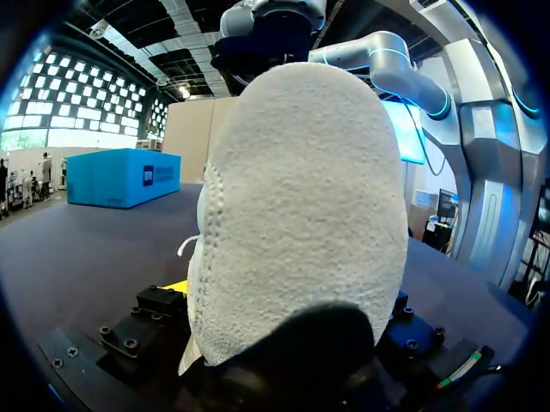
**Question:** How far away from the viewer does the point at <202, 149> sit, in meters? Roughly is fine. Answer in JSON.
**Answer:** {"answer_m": 2.27}

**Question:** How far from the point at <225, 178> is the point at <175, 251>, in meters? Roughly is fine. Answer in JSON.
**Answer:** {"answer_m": 0.18}

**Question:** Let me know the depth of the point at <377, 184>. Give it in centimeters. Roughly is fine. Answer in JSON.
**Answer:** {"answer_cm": 5}

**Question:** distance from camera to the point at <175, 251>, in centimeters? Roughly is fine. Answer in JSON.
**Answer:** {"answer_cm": 19}

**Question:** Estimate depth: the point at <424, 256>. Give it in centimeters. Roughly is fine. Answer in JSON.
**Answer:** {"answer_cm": 22}

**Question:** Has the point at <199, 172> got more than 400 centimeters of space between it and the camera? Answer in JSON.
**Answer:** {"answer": false}

